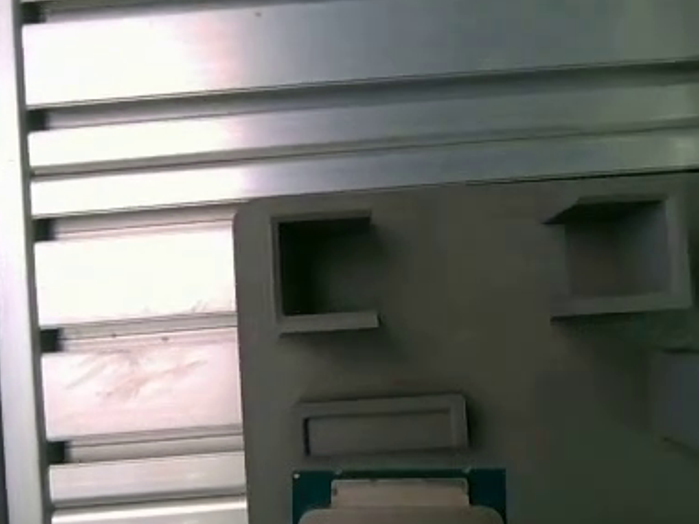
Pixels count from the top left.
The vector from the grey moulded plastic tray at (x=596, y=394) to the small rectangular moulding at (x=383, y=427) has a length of 7.6 centimetres.
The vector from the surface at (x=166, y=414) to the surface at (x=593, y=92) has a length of 19.2 centimetres.
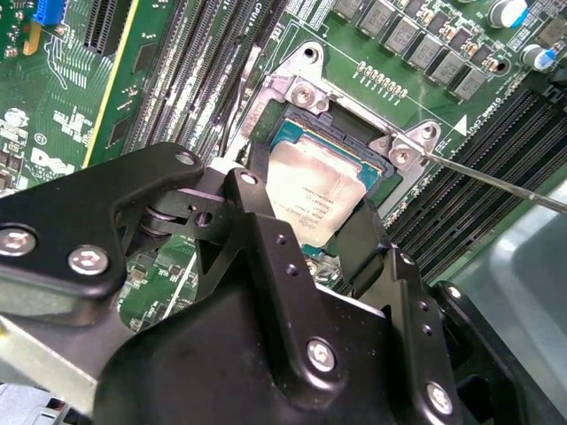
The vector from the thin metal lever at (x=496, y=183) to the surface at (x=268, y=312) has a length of 7.9 centimetres.
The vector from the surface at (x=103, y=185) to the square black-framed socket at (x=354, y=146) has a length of 9.6 centimetres.
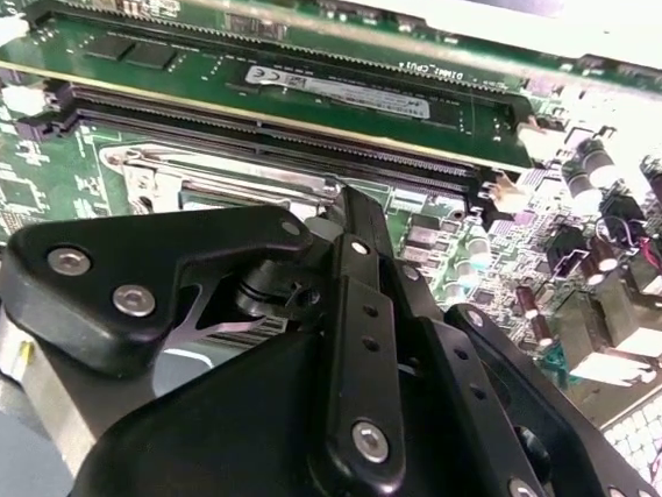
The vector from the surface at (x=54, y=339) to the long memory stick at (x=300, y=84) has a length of 8.3 centimetres.
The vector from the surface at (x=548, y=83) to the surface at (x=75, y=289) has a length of 12.6 centimetres.
